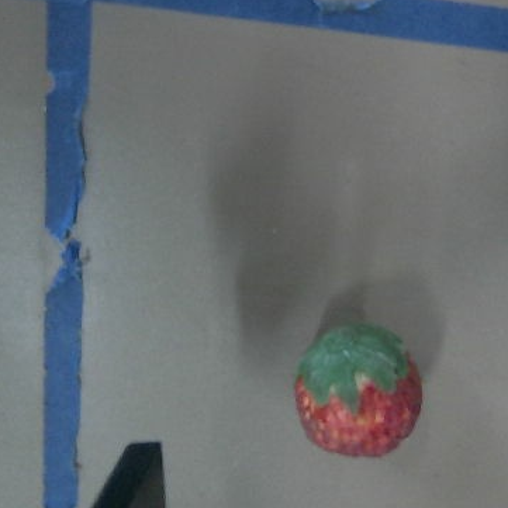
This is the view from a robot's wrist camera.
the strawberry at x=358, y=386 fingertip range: 2cm
